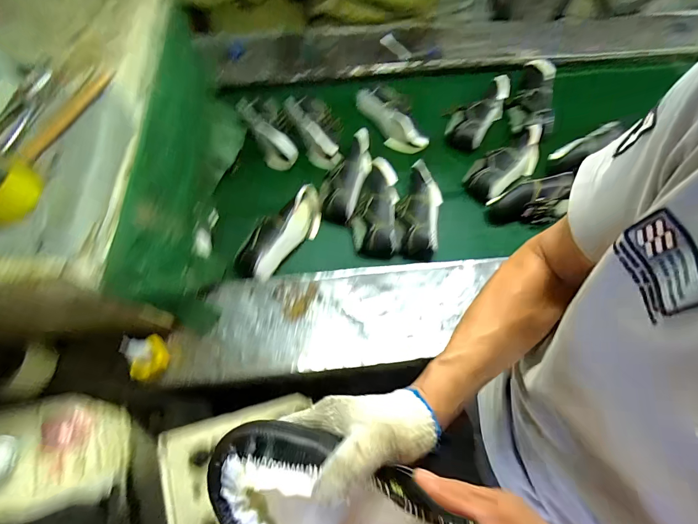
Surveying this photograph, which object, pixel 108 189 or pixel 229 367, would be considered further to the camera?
pixel 229 367

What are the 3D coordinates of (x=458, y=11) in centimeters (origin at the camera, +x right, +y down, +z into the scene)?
(58.6, -134.6, 179.9)

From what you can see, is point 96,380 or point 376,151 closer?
point 96,380

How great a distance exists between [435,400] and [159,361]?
660mm

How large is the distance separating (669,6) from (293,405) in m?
2.696

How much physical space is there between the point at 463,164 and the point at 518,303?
0.832 m

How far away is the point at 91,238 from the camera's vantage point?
21.92 inches

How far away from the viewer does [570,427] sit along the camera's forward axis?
292 millimetres

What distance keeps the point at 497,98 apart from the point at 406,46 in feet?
1.315

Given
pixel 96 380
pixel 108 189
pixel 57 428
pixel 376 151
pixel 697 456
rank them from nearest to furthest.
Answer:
1. pixel 697 456
2. pixel 108 189
3. pixel 57 428
4. pixel 96 380
5. pixel 376 151

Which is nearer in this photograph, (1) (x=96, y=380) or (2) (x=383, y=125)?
(1) (x=96, y=380)

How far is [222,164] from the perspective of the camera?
104.0 centimetres

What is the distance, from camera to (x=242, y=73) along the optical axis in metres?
1.232

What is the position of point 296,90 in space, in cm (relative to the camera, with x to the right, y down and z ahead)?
(-19.3, -62.6, 122.9)

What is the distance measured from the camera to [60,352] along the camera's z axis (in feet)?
2.495

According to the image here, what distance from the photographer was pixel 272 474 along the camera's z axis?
23.5cm

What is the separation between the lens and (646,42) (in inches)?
50.49

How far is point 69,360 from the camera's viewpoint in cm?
77.3

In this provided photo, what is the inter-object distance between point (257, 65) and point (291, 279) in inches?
33.75

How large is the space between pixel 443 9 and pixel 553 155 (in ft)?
3.951

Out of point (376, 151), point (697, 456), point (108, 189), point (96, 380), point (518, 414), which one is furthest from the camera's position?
point (376, 151)

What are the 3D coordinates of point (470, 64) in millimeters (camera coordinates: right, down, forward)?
(435, -708, 1201)

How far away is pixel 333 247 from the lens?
943 millimetres
